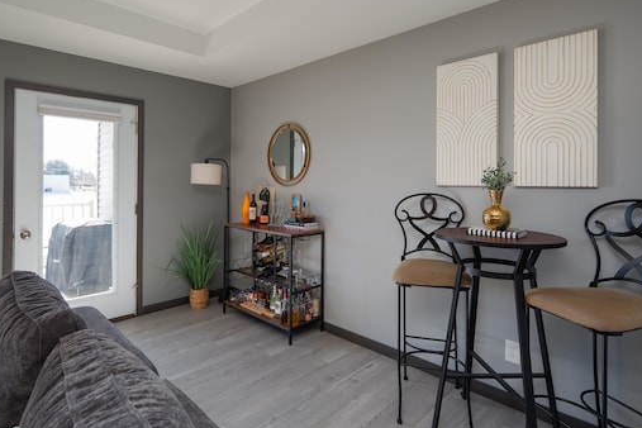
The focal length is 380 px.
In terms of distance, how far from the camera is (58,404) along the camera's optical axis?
2.82 feet

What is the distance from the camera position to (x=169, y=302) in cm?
395

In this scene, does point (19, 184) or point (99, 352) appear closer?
point (99, 352)

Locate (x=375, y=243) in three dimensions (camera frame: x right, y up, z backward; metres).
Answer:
(0.43, -0.23, -3.02)

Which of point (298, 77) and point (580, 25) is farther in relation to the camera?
point (298, 77)

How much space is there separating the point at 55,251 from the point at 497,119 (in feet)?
11.8

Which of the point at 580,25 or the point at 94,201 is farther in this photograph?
the point at 94,201

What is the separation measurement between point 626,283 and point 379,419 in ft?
4.80

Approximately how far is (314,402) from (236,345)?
1.00 metres

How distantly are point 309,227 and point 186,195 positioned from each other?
153cm

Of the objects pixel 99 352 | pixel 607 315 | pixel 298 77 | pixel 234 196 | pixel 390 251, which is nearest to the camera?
pixel 99 352

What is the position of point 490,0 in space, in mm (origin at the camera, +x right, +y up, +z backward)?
(1021, 1288, -2294)

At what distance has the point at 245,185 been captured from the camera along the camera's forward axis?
4224 mm

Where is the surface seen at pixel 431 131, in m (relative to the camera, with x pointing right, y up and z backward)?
(0.76, 0.58, -2.64)

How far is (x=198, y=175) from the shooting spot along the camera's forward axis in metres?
3.79

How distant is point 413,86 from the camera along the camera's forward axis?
273cm

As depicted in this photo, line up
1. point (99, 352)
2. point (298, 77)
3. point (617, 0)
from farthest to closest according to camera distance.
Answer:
point (298, 77), point (617, 0), point (99, 352)

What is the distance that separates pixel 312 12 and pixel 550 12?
138 centimetres

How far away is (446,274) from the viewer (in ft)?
7.14

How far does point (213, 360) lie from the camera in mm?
2842

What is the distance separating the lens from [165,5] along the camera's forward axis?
9.08ft

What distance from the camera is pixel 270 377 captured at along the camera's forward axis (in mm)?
2610

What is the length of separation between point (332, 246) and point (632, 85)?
2239 millimetres
